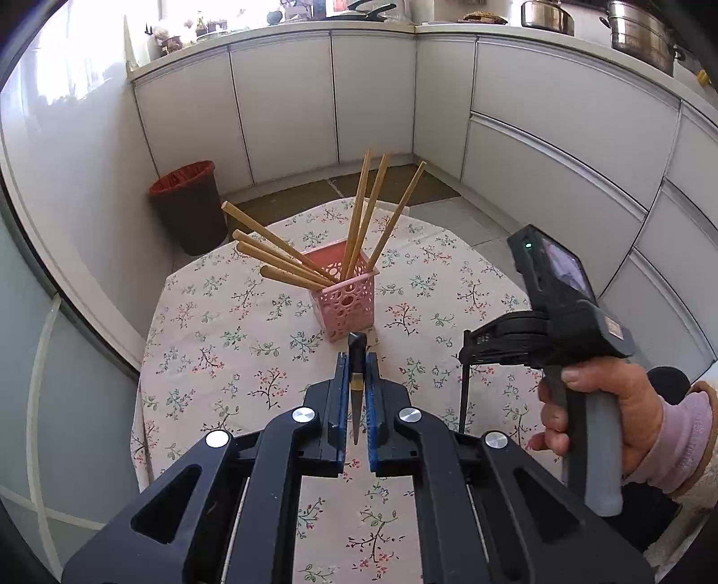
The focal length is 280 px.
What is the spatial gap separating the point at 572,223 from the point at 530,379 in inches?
24.30

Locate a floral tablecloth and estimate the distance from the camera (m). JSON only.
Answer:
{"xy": [233, 332], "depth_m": 0.375}

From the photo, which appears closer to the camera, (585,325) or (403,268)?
(585,325)

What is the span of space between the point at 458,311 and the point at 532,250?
0.218 metres

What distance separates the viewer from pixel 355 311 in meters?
0.342

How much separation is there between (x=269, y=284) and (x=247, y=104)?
2.868ft

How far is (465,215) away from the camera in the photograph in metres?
1.035

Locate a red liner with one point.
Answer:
(181,179)

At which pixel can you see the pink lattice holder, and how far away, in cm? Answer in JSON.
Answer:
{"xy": [347, 302], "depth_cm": 32.6}

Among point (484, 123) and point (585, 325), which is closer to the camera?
point (585, 325)

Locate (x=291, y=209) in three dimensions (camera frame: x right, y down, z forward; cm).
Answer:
(-28.2, -34.8, 108.0)

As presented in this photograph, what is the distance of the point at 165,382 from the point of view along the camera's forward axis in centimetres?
31.3

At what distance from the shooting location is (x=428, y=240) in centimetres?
50.3

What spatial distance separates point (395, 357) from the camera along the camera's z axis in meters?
0.344

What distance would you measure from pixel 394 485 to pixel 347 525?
6.7 centimetres

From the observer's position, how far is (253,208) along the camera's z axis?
1102 millimetres

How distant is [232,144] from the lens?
0.927 metres

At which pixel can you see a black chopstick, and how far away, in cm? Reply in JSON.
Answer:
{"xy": [356, 348], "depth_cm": 12.4}

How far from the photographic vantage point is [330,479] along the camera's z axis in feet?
0.795

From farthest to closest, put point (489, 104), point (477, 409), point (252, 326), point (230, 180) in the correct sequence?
point (230, 180)
point (489, 104)
point (252, 326)
point (477, 409)

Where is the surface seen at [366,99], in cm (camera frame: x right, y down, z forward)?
(3.2, -85.9, 100.5)
